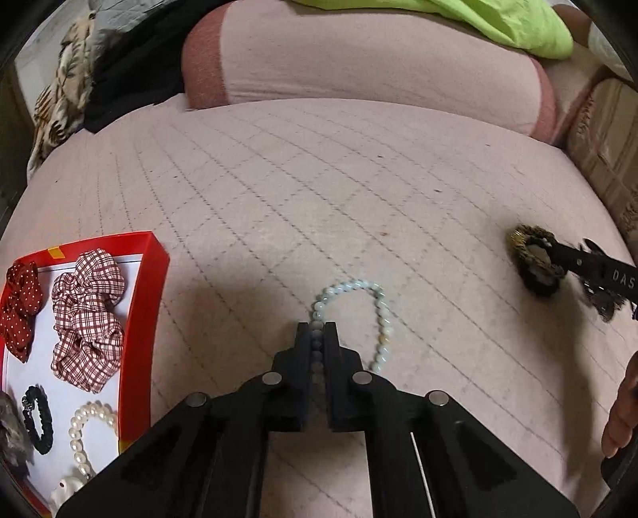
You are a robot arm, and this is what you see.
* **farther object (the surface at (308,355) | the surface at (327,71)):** The surface at (327,71).
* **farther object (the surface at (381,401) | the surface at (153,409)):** The surface at (153,409).
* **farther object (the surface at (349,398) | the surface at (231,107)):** The surface at (231,107).
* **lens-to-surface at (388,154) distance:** 21.2 cm.
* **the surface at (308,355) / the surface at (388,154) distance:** 20.0 cm.
